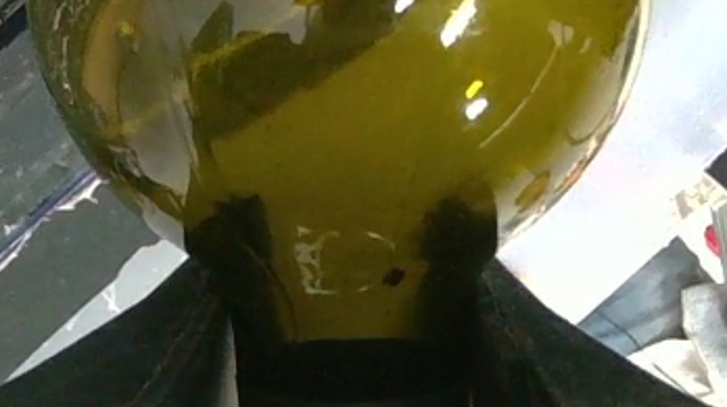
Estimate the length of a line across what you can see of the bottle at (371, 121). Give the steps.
Physical size ≈ 6.1 cm
Edge pixels: (65, 121), (613, 121)
Size in the image = 613 - 65 = 548 px
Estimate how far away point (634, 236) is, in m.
0.71
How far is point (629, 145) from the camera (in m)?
0.58
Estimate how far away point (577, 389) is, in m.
0.08
